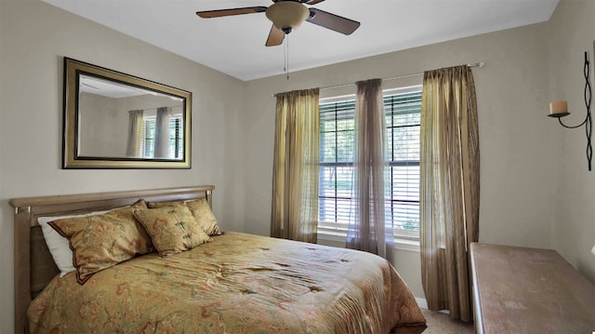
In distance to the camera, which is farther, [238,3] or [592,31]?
[238,3]

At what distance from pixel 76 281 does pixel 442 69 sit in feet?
11.1

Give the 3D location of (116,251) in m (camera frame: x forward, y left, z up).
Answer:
(2.10, 1.31, -0.61)

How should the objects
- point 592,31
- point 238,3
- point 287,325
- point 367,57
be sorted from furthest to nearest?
point 367,57
point 238,3
point 592,31
point 287,325

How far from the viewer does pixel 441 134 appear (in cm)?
273

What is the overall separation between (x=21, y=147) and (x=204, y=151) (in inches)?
65.5

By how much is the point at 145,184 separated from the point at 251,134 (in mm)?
1580

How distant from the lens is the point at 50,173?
2.18m

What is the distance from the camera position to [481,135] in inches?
104

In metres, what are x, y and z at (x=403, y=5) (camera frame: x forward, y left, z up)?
(2.21, -0.80, 1.23)

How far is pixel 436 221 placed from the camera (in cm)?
275

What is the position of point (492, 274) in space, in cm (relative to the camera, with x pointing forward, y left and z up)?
(167, -112, -62)

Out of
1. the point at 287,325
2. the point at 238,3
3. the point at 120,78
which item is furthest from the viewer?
the point at 120,78

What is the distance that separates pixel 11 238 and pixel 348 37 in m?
3.08

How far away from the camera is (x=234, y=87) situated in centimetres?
393

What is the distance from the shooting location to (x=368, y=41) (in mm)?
2836

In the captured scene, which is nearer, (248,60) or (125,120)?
(125,120)

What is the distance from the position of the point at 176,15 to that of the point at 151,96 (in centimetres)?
87

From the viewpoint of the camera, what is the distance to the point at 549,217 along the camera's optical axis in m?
2.40

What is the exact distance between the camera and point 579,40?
181 cm

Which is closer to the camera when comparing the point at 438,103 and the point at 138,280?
the point at 138,280

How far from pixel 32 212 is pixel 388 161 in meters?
3.04

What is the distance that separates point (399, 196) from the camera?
3088mm
